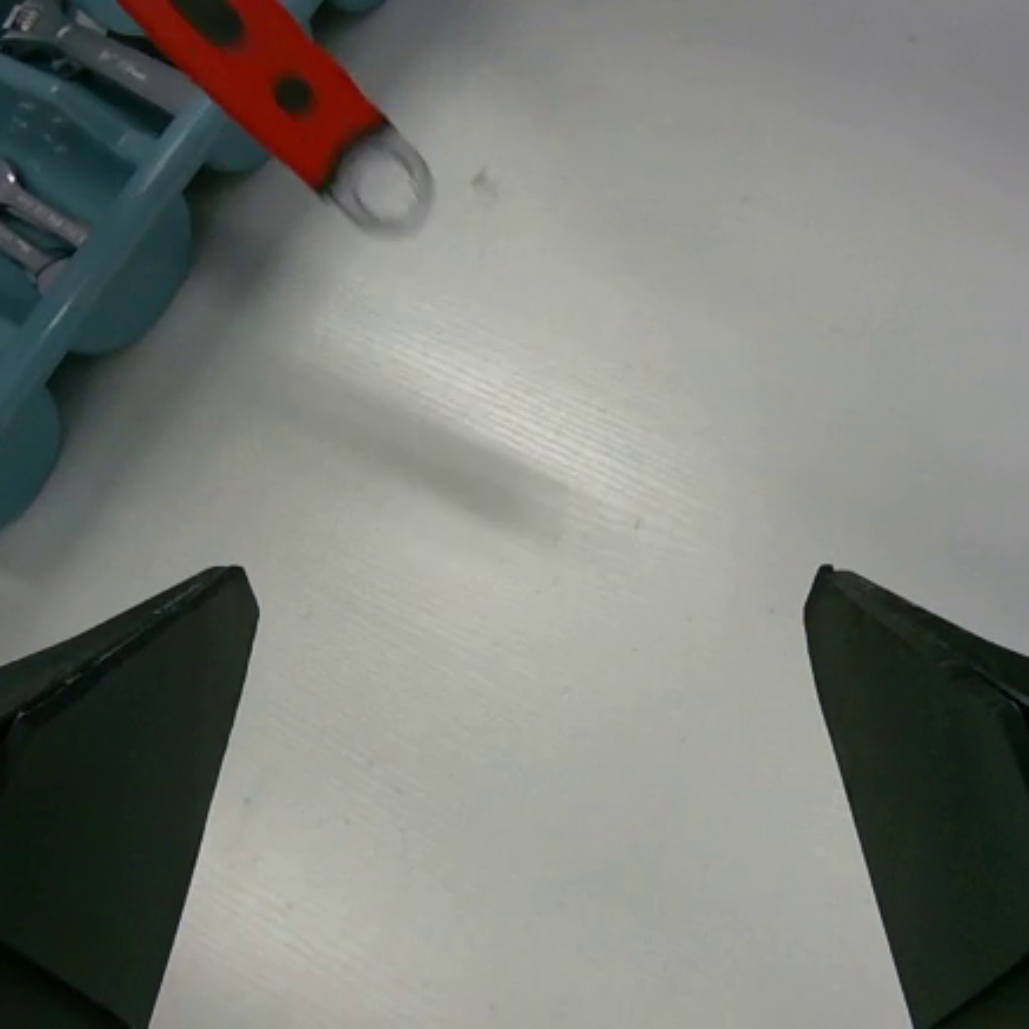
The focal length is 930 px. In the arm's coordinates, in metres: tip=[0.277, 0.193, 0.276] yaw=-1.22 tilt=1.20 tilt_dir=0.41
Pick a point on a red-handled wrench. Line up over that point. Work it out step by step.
Red-handled wrench: pixel (213, 24)
Where the gripper would land: (624, 714)
Error right in the picture ≈ -0.104 m
Error up in the picture ≈ 0.185 m
Picture right, in the arm's axes = (cos(yaw), sin(yaw)) = (cos(-1.22), sin(-1.22)) = (0.344, -0.939)
Picture up, in the arm's axes = (-sin(yaw), cos(yaw)) = (0.939, 0.344)
Move = error right * picture right + error up * picture up = -0.104 * (0.344, -0.939) + 0.185 * (0.939, 0.344) = (0.138, 0.161) m
New position = tip + move = (0.277, 0.193) + (0.138, 0.161) = (0.415, 0.354) m
Distance to move = sqrt(0.138^2 + 0.161^2) = 0.212 m
Lined up already (within 0.02 m)? 0.212 >= 0.02, so no
